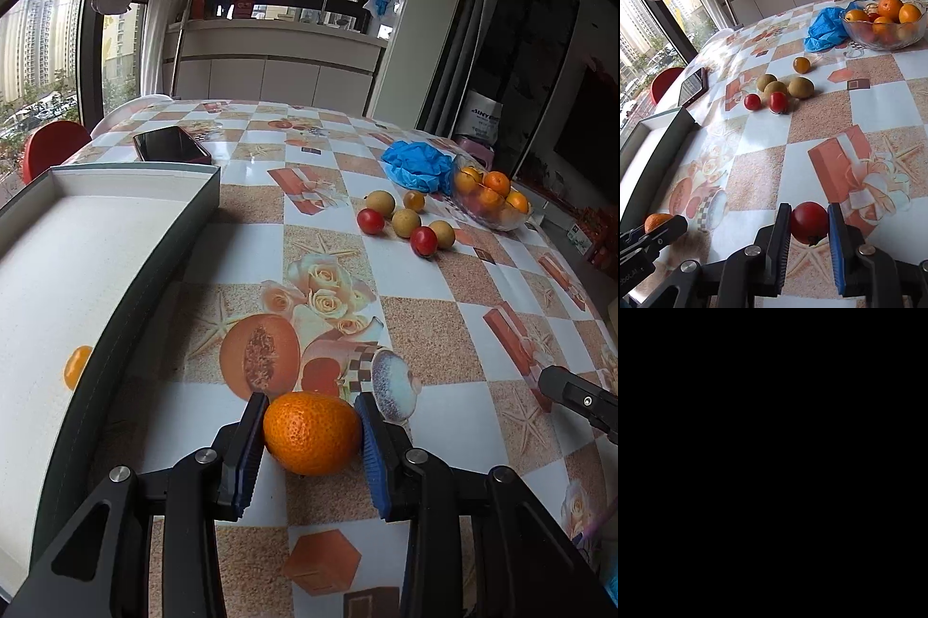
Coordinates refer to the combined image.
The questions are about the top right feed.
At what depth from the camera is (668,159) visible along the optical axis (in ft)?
0.978

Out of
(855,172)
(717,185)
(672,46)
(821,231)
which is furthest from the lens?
(672,46)

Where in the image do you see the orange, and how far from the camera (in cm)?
[656,221], 18.2 cm

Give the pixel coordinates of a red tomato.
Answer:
(809, 222)

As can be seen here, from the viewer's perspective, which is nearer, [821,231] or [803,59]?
[821,231]

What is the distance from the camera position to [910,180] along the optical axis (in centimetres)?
12.8

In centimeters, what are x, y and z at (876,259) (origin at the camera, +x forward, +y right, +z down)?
(6.6, 3.8, 4.0)

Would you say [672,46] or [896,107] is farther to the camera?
[672,46]

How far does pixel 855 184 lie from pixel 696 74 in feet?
1.607

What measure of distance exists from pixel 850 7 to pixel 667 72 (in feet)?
3.586

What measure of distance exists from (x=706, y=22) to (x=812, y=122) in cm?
193.3

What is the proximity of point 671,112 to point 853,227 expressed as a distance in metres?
0.357

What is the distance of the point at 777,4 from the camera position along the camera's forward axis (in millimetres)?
1372

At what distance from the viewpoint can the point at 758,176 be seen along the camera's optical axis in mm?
198

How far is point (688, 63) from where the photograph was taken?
4.569ft

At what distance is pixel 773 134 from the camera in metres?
0.225

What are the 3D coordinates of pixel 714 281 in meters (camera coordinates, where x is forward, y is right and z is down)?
(0.069, -0.025, 0.048)

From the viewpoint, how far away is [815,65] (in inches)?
10.79

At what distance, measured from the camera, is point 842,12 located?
25.2 cm
